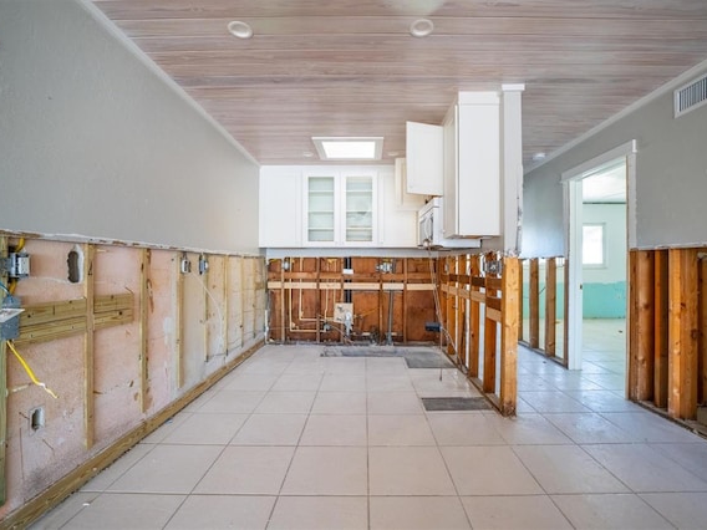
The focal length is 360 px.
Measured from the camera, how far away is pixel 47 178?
1.81 meters

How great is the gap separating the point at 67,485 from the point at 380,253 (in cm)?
430

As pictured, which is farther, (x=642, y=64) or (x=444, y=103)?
(x=444, y=103)

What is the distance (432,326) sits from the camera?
177 inches

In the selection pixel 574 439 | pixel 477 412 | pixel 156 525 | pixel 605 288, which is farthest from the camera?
pixel 605 288

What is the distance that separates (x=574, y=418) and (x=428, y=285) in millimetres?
2886

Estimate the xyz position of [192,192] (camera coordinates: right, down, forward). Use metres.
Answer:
(-1.47, -0.66, 3.29)

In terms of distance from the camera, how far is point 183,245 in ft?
10.3

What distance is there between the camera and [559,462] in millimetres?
2190

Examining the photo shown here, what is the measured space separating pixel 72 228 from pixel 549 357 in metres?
5.13

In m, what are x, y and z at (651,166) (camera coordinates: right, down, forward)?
(2.61, -0.87, 3.04)

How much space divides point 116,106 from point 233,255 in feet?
7.17

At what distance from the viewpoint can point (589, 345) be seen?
538cm

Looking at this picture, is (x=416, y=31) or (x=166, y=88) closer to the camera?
(x=416, y=31)

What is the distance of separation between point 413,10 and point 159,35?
1.60 meters

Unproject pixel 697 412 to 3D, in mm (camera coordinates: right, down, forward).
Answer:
(2859, 1224, 2872)

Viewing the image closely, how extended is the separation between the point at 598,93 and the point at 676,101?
0.55m

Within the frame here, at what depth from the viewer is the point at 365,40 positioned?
234cm

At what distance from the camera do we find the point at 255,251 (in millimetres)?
5223

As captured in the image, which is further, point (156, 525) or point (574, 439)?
point (574, 439)

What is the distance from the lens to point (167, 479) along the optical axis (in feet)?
6.82

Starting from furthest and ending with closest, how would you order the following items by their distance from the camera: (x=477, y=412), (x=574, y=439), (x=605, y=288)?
(x=605, y=288)
(x=477, y=412)
(x=574, y=439)

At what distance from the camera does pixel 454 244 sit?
3635 millimetres
